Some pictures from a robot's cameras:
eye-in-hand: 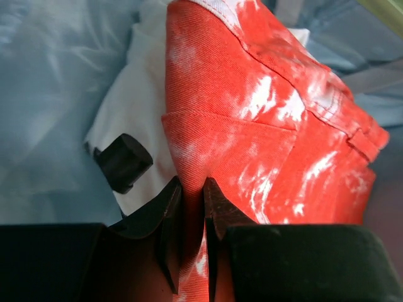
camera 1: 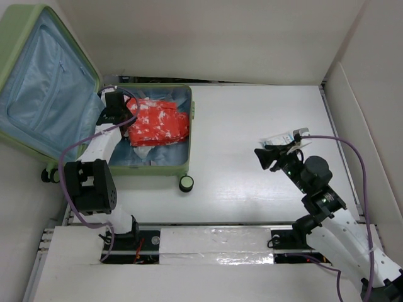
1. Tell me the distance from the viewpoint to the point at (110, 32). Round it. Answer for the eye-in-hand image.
~0.24 meters
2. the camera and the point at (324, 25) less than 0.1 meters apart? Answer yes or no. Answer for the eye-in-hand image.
no
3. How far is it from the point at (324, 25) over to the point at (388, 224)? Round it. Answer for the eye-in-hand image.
~0.22 meters
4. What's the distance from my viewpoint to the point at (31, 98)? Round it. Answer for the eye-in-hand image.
~0.21 meters
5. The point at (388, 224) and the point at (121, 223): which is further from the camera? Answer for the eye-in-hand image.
the point at (388, 224)
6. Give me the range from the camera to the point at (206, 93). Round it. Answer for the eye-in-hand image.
~0.13 meters
